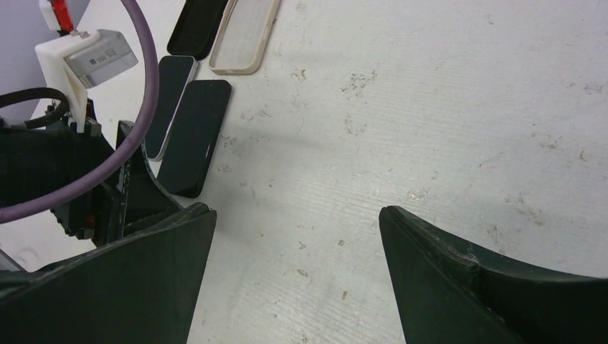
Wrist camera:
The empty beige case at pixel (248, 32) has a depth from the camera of 39.7 centimeters.
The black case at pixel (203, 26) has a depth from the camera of 42.9 centimeters.
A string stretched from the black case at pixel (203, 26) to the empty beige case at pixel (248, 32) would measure 7.9 centimeters.
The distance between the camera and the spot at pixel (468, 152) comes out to 25.5 centimeters.
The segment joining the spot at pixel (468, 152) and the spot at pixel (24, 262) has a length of 59.4 centimeters.
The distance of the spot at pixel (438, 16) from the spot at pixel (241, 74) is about 22.5 centimeters.
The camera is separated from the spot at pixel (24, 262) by 44.8 centimeters.
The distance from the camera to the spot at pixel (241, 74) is 38.2 centimeters.
